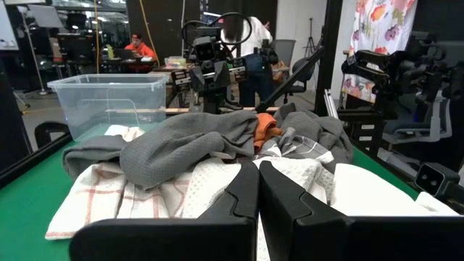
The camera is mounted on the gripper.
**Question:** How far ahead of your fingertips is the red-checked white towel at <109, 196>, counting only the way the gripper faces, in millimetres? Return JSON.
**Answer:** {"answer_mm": 160}

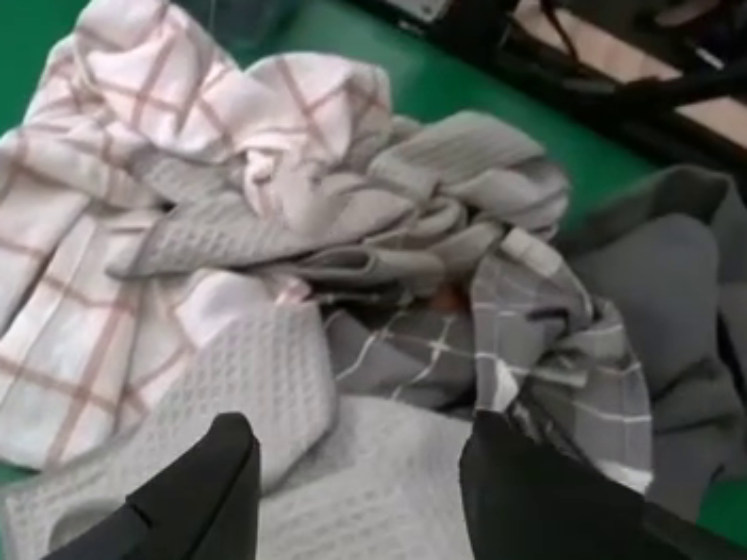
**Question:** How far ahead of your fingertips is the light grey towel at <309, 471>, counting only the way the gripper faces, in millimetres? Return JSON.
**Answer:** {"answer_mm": 158}

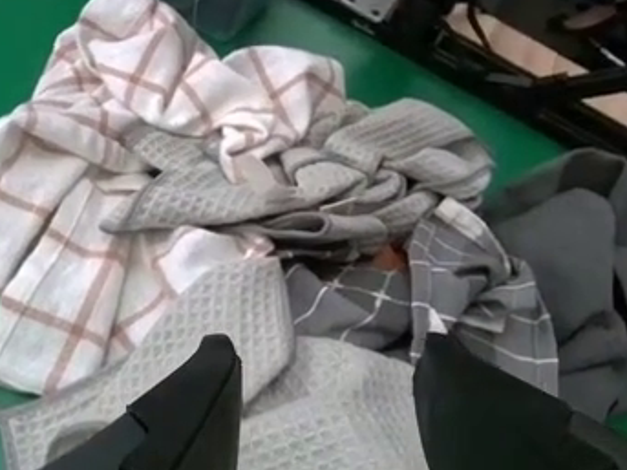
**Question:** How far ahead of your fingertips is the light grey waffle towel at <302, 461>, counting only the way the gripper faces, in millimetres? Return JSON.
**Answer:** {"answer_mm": 130}

